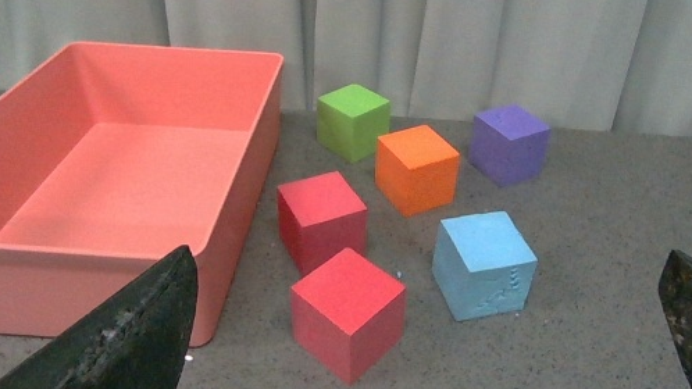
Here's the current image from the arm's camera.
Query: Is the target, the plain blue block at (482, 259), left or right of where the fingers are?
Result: right
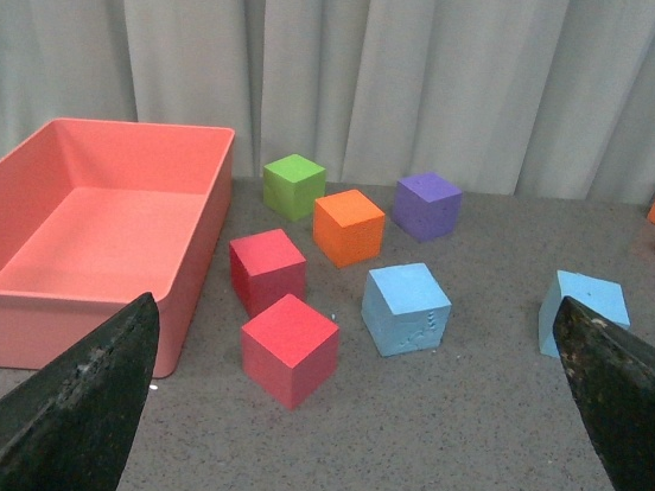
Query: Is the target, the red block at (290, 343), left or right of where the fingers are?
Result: left
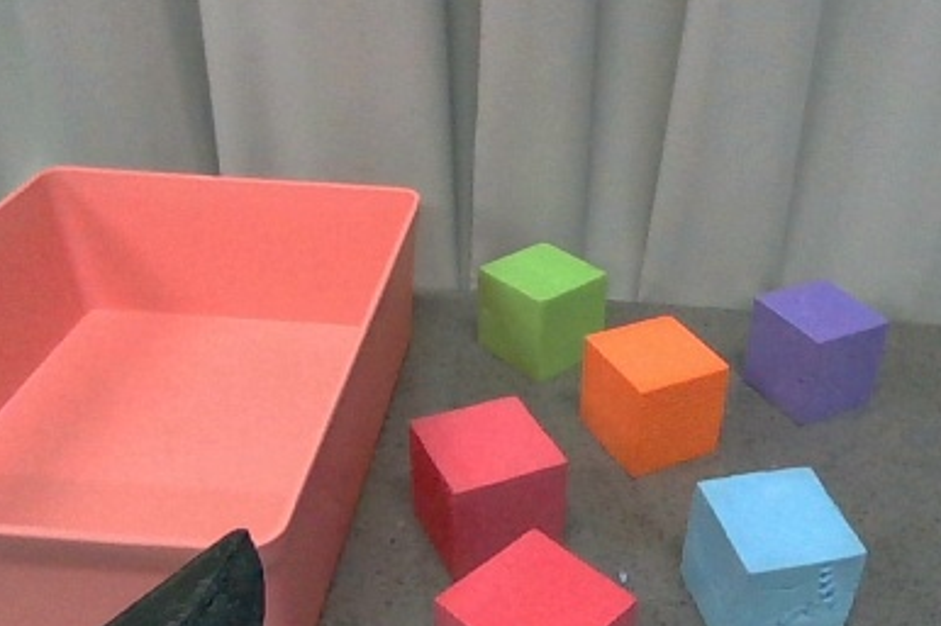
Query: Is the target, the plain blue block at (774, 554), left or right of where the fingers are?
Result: right
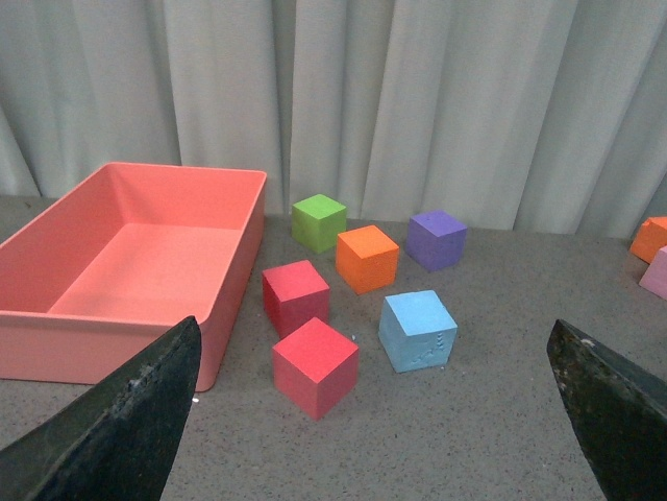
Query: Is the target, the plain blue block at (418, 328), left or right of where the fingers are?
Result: right
